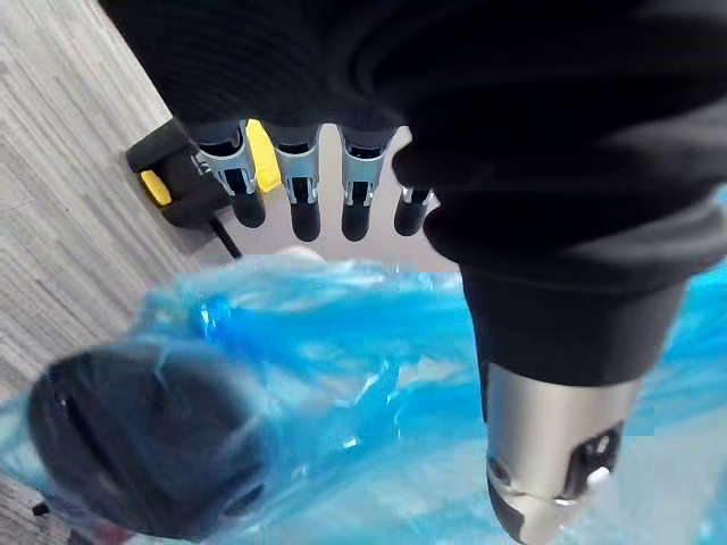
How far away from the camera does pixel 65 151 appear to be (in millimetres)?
818

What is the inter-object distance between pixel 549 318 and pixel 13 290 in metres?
0.87

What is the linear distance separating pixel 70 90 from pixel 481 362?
1.29 meters

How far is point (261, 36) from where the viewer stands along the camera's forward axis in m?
0.06

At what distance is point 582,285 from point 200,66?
84 mm

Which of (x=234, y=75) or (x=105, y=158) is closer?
(x=234, y=75)

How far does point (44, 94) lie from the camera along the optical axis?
2.690 ft

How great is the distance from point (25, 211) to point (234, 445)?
33.78 inches

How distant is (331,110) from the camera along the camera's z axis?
8.1 centimetres

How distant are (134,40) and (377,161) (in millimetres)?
106

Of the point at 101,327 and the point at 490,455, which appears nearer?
the point at 490,455

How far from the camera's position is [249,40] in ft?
0.20

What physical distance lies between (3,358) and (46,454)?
2.081ft

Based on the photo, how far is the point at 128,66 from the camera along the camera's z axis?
119.9 cm

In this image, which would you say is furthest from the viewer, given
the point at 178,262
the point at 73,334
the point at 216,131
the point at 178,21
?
the point at 178,262

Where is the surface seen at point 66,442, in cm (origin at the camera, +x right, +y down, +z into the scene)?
(-12.6, 6.5, 14.0)

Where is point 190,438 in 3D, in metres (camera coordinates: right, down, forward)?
(-0.083, 0.070, 0.155)

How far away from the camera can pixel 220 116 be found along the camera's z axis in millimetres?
89

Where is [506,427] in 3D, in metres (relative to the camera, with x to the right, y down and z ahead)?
(0.029, 0.031, 0.074)

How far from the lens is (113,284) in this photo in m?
0.81

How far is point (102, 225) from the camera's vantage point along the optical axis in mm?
846

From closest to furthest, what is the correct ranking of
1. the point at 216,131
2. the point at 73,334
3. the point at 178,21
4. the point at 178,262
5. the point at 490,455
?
1. the point at 178,21
2. the point at 490,455
3. the point at 216,131
4. the point at 73,334
5. the point at 178,262

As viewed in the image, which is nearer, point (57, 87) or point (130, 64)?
point (57, 87)
